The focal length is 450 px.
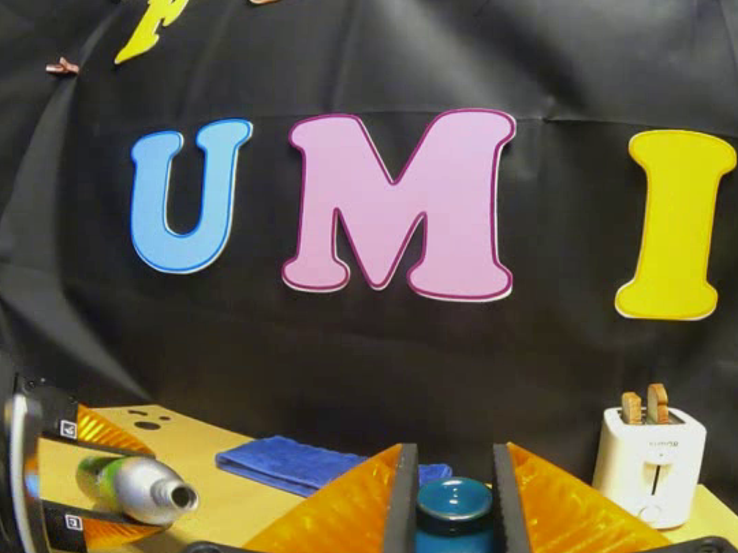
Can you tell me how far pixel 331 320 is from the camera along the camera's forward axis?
2.233ft

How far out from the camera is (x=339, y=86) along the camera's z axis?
70.1cm

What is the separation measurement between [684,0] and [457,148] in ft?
1.610

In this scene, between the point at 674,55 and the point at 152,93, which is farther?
the point at 152,93

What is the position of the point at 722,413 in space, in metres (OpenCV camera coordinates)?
(0.452, 0.219, 0.417)

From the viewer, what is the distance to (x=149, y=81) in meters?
0.948

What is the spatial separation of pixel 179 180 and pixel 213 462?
599mm

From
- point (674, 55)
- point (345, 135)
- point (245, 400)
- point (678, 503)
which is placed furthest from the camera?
point (245, 400)

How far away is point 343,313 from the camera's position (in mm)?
672

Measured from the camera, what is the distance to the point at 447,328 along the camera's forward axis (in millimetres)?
608

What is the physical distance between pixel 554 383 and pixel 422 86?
0.546 metres

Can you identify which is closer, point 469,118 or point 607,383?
point 607,383

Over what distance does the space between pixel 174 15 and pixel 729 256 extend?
57.91 inches

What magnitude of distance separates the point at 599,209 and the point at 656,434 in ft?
1.073

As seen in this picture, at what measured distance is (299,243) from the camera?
0.700 meters

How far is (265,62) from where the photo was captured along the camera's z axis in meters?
0.784

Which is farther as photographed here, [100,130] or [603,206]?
[100,130]

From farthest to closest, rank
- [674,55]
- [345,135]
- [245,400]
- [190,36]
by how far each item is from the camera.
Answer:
[190,36]
[245,400]
[345,135]
[674,55]

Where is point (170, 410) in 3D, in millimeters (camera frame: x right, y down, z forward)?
(-464, 341, 889)

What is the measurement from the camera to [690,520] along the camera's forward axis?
1.100 ft

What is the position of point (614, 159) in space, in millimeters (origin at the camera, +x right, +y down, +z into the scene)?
(314, -174, 489)

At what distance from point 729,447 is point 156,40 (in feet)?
5.364

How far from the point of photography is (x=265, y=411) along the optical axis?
75.6 centimetres
